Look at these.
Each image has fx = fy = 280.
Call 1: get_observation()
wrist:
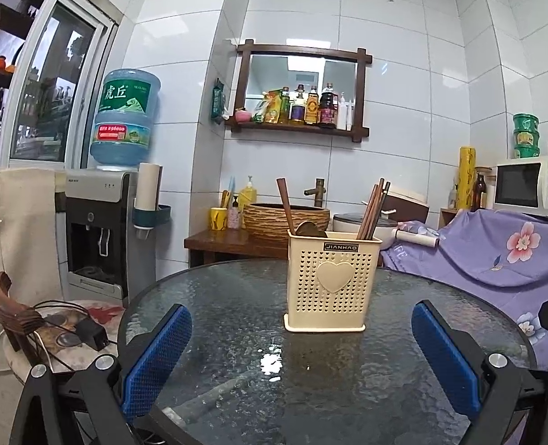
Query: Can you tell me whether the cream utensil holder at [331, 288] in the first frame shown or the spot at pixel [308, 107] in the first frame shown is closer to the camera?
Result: cream utensil holder at [331, 288] in the first frame shown
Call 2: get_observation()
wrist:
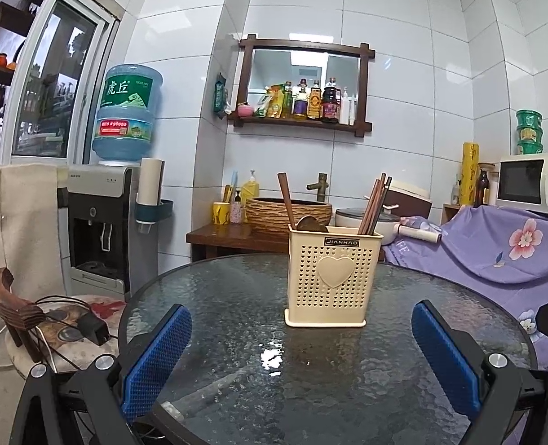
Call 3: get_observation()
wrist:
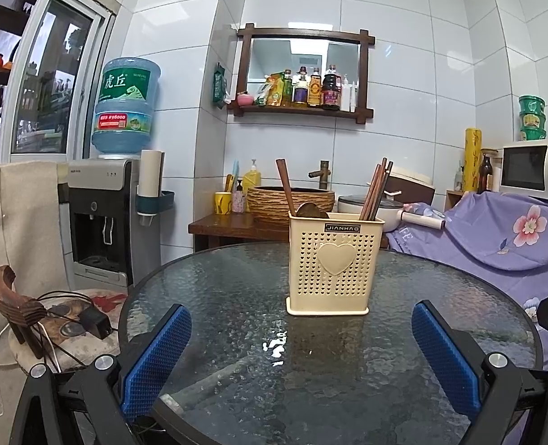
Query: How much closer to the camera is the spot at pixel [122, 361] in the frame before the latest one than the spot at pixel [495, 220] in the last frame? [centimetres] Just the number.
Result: 78.6
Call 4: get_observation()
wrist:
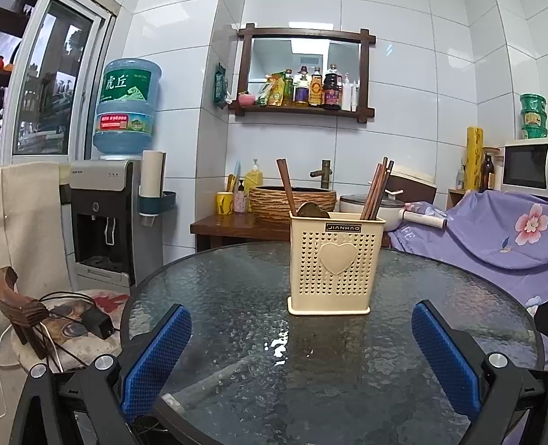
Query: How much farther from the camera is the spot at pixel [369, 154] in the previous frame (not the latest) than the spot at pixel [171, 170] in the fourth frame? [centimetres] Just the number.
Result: 27.6
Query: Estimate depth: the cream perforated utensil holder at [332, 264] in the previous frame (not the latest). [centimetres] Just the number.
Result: 39.6
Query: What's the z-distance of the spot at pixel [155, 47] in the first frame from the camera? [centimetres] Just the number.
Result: 106.0
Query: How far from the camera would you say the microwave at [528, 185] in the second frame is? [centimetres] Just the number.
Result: 77.3
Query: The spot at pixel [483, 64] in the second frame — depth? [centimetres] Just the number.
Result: 110.0
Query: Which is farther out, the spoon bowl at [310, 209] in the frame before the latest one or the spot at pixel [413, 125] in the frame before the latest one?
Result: spot at pixel [413, 125] in the frame before the latest one
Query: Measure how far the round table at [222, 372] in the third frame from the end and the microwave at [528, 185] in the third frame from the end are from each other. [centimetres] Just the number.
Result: 125.8
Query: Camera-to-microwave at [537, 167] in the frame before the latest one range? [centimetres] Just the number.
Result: 70.7
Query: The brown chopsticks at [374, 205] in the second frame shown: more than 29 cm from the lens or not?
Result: yes
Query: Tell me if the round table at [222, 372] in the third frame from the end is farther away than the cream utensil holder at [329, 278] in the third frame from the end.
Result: no
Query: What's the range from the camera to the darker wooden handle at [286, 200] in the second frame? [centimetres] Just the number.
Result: 43.6
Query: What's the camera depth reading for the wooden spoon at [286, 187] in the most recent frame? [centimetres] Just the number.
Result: 43.4
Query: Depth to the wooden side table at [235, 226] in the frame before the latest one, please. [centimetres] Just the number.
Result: 108.6
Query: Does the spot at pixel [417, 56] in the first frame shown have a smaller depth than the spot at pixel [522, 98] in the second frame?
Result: no
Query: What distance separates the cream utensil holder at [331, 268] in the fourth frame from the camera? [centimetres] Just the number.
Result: 39.8
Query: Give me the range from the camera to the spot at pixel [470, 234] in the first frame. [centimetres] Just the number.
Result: 101.3
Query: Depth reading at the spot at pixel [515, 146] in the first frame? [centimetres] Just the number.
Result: 90.7
